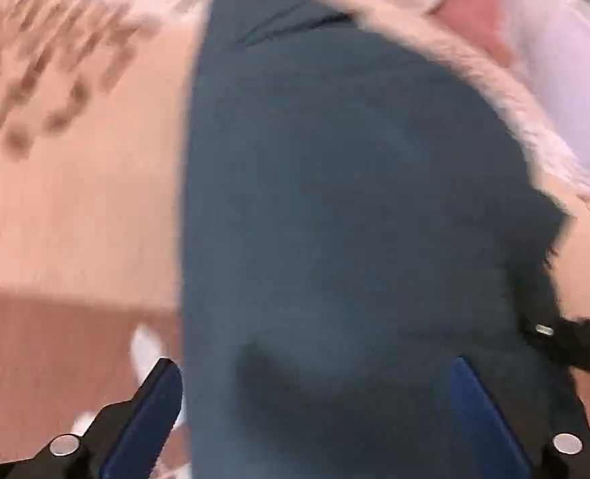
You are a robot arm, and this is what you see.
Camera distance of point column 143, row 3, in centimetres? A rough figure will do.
43
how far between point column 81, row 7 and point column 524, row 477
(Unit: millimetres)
528
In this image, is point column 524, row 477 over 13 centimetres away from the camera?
no
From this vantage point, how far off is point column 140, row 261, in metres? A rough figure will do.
0.25
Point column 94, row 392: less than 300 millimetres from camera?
yes
